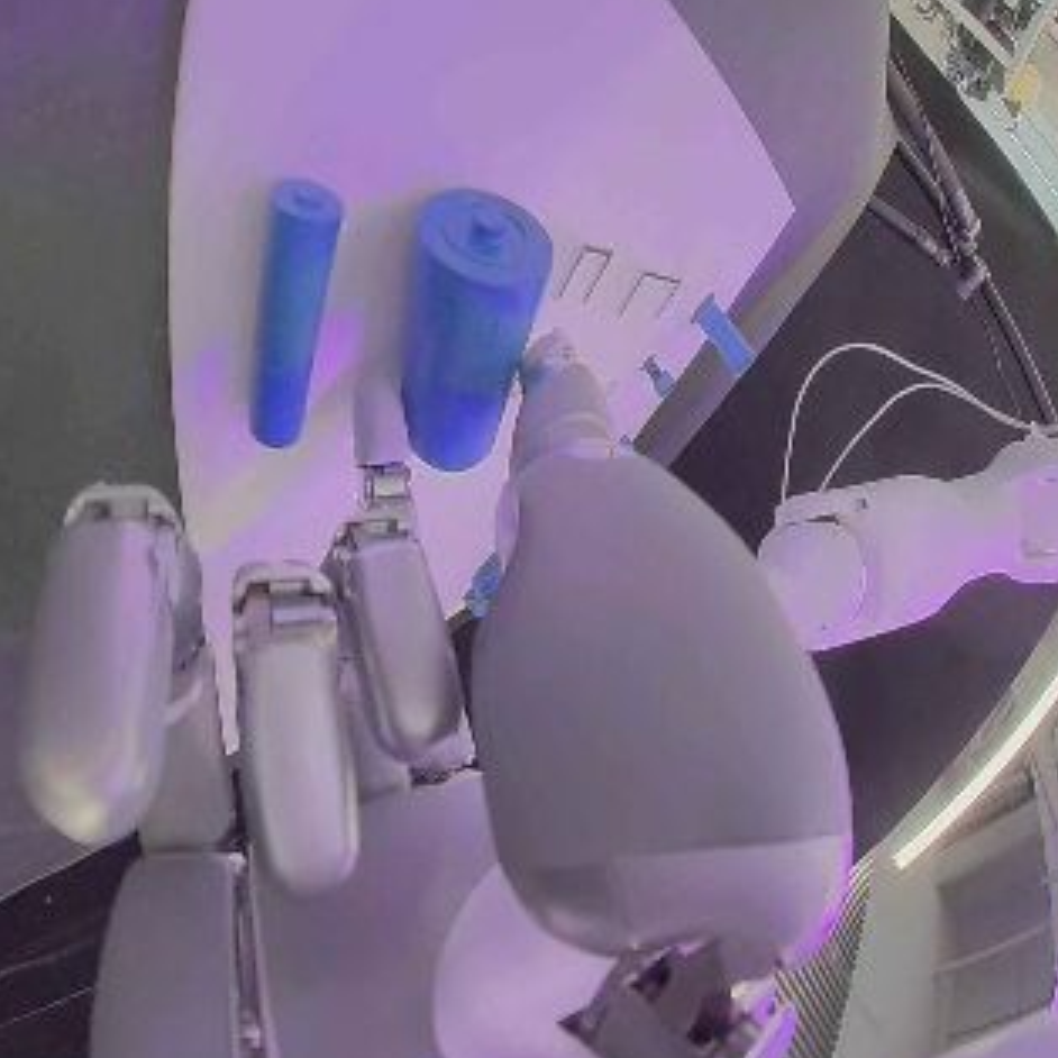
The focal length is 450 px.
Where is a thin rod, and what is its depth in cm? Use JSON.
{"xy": [294, 308], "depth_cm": 8.1}
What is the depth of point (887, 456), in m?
0.56
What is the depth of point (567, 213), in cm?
13.0
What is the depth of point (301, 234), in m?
0.07
